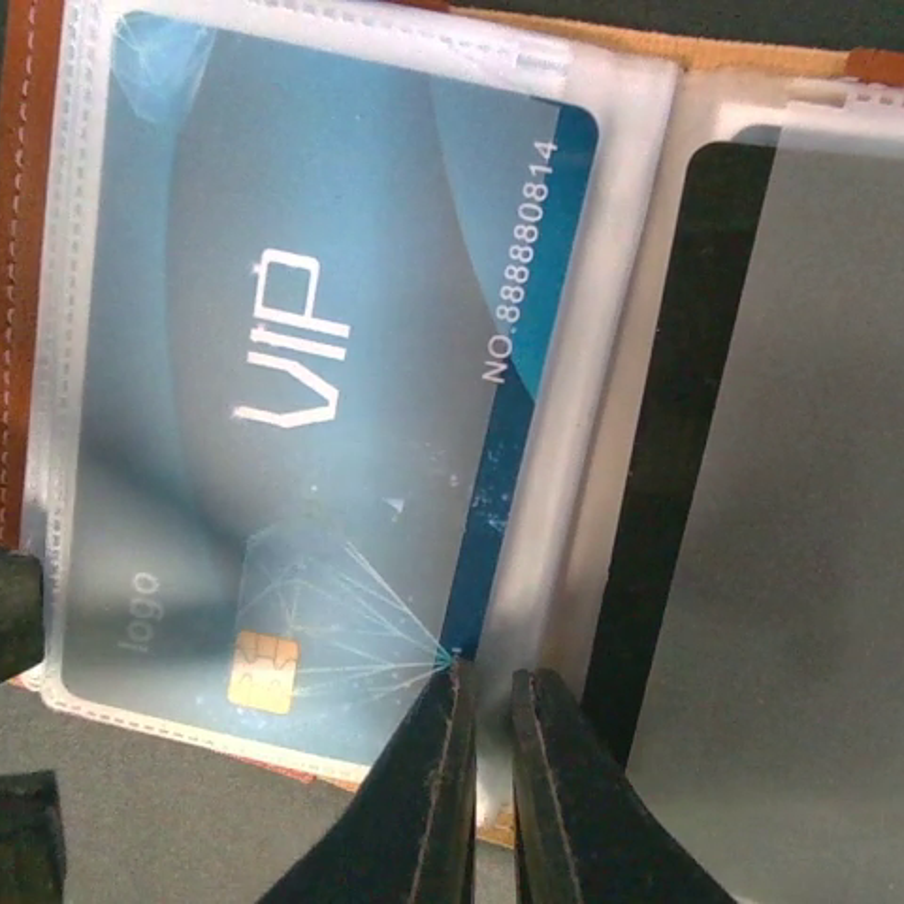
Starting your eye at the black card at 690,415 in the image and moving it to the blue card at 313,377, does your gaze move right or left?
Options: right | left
left
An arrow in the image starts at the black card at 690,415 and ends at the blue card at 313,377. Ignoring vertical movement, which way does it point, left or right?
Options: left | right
left
